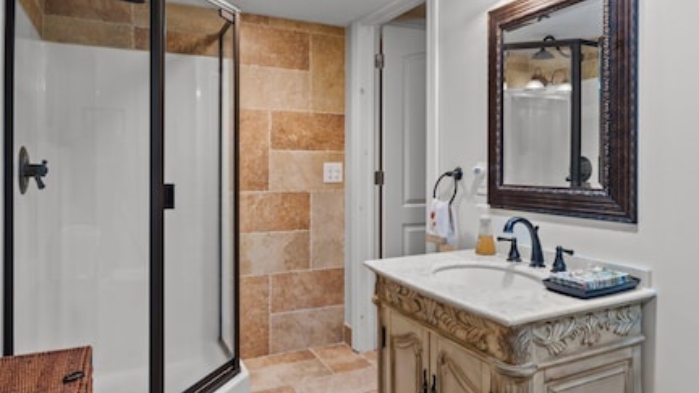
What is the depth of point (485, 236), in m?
1.996
